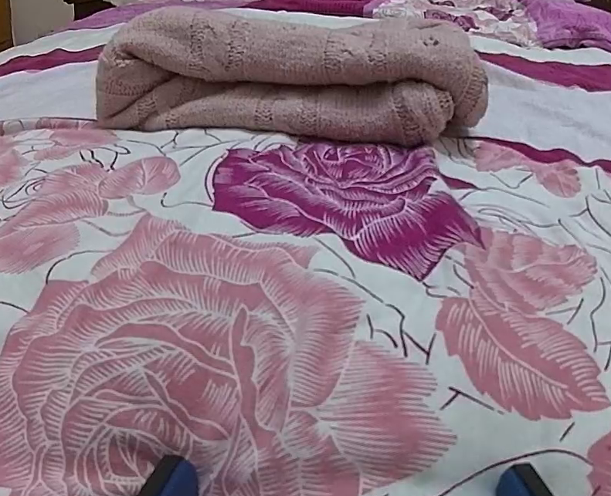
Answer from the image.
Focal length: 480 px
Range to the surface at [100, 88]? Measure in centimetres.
24.7 cm

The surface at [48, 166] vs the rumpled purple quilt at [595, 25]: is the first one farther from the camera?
No

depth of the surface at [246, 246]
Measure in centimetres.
15.6 cm

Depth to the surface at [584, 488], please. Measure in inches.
3.4 in

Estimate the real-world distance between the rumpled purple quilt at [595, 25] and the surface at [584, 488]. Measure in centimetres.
77.3 cm

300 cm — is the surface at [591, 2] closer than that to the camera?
Yes

